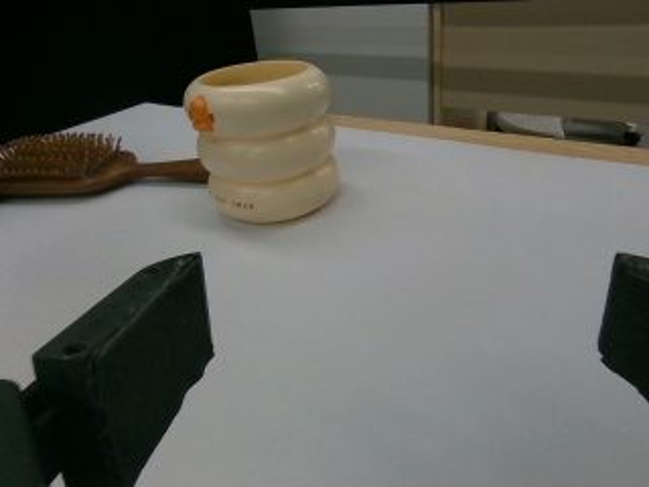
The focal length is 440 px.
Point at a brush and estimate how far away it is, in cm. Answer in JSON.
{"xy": [69, 163], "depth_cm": 39.8}
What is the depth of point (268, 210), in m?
0.315
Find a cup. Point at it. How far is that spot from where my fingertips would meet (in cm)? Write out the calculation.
Where the fingertips would meet: at (398, 268), depth: about 11.2 cm
Cup: at (256, 104), depth: about 27.8 cm
Ahead = object depth - fingertip depth = 27.8 - 11.2 = 16.6 cm
Right of the fingertips: about -7.6 cm
Down from the fingertips: about -9.4 cm
Distance = sqrt(ahead^2 + right^2 + down^2) = sqrt(16.6^2 + (-7.6)^2 + (-9.4)^2) = 20.5 cm
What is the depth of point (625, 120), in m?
1.269
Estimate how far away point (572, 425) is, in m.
0.176
